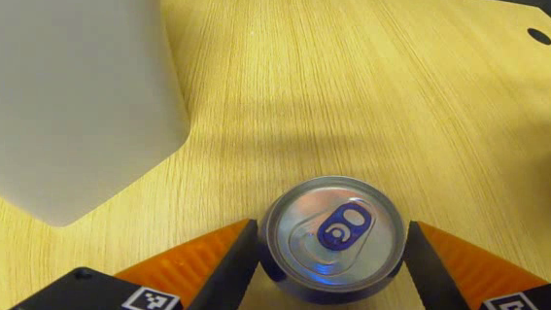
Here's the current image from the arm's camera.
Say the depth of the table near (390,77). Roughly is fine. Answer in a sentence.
Relative to the camera, the table near (390,77) sits at a depth of 0.32 m.
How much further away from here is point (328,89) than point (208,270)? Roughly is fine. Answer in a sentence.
How much farther point (328,89) is than point (208,270) from the camera: 0.20 m.
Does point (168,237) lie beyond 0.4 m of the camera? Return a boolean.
false
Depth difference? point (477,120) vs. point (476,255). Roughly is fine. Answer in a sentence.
Point (477,120) is more remote from the camera than point (476,255) by 0.17 m.
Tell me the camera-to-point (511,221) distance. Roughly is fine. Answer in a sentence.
The camera is separated from point (511,221) by 0.22 m.
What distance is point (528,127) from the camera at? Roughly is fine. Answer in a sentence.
Looking through the camera, point (528,127) is about 0.27 m away.
